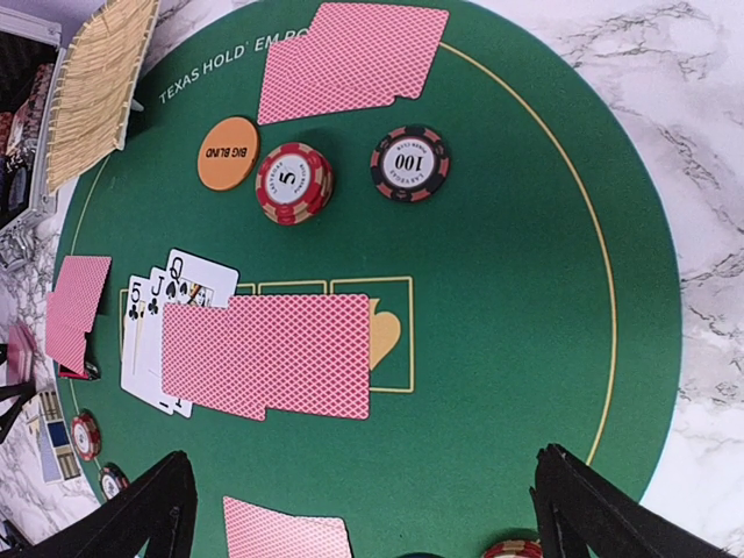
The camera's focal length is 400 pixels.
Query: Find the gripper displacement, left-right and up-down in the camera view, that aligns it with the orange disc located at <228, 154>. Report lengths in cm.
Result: left: 8, up: 5
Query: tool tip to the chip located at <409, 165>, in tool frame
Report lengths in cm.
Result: right: 2, up: 5, forward: 14
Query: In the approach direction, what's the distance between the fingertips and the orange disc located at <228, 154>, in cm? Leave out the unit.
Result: 18
